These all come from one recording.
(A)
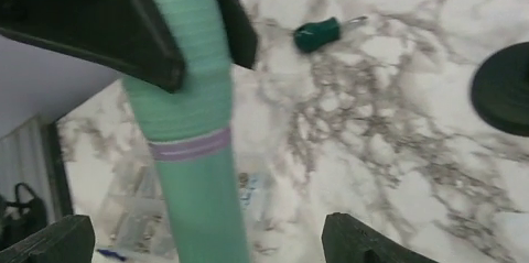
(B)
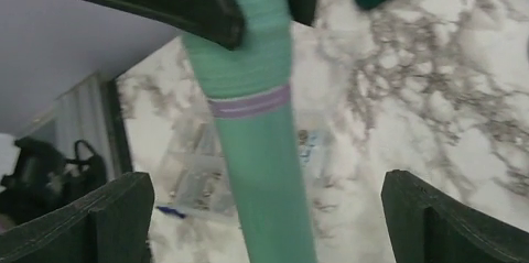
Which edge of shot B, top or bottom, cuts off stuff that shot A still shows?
top

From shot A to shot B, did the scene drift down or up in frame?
up

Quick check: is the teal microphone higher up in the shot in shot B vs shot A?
yes

